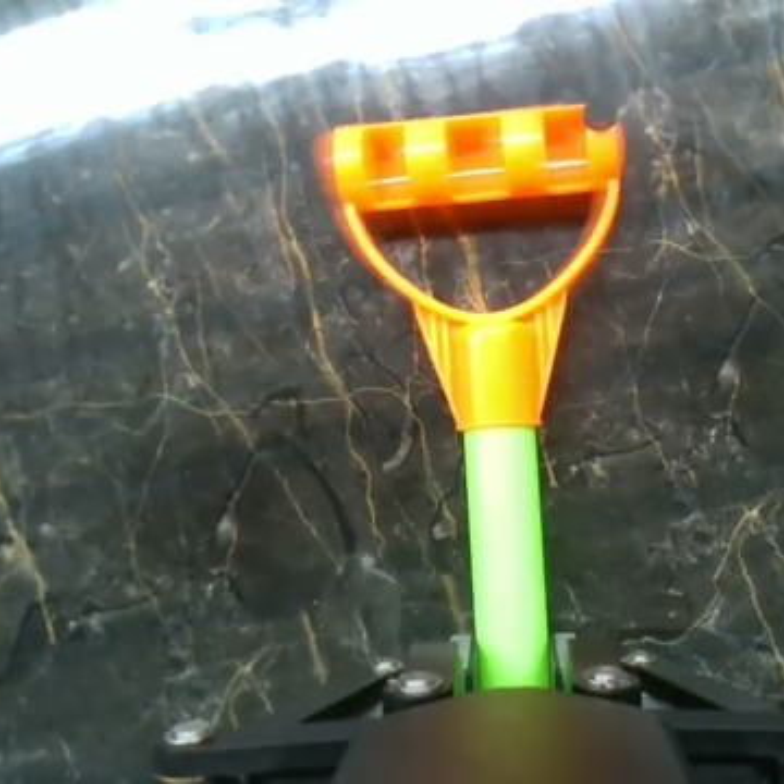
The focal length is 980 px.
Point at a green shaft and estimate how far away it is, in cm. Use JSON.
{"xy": [510, 634], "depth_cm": 20.3}
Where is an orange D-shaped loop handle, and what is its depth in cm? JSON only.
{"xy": [519, 153], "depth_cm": 23.6}
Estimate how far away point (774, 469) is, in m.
0.270
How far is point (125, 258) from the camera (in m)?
0.279
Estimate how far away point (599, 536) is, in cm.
27.1
